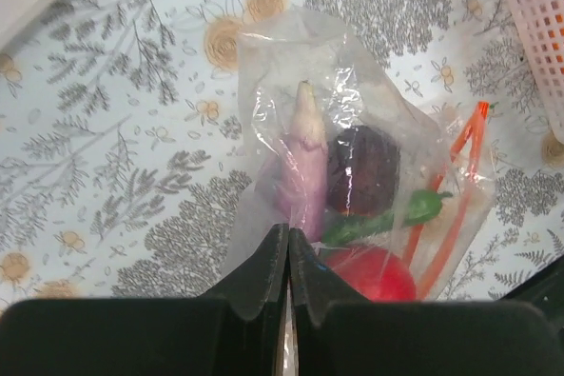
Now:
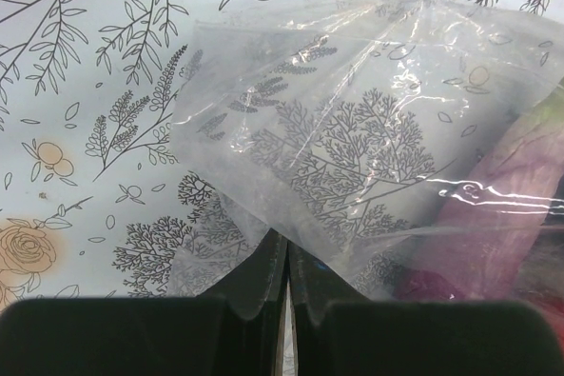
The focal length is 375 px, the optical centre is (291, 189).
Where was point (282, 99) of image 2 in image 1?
[190, 183]
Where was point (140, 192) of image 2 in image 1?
[123, 249]
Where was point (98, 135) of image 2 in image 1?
[97, 222]
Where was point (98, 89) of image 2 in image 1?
[95, 197]
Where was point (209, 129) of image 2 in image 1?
[156, 206]
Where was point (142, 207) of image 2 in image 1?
[125, 257]
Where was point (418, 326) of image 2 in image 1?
on the gripper
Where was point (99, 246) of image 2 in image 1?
[101, 287]
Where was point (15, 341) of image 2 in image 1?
on the gripper
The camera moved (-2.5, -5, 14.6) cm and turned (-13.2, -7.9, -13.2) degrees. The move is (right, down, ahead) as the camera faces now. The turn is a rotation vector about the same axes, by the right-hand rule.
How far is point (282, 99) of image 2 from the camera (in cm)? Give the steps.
Same point in image 1: (190, 183)
Lens distortion: small
Without the rotation = (190, 183) rotated by (13.2, 7.9, 13.2) degrees = (255, 79)
Parallax in x = 255 − 282 = -27 px
Pixels from centre = 255 − 291 = -36 px
Depth = (focal length × move right − pixels from centre × move ahead) / parallax = (375 × (-2.5) − (-36) × 14.6) / (-27) = (-937.5 − (-525.6)) / (-27) = -411.9 / (-27) = 15.3 cm
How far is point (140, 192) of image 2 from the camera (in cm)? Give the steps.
Same point in image 1: (123, 249)
Lens distortion: small
Without the rotation = (123, 249) rotated by (13.2, 7.9, 13.2) degrees = (182, 130)
Parallax in y = 130 − 192 = -62 px
Pixels from centre = 130 − 189 = -59 px
Depth = (focal length × move down − pixels from centre × move ahead) / parallax = (375 × (-5) − (-59) × 14.6) / (-62) = (-1875 − (-861.4)) / (-62) = -1013.6 / (-62) = 16.3 cm
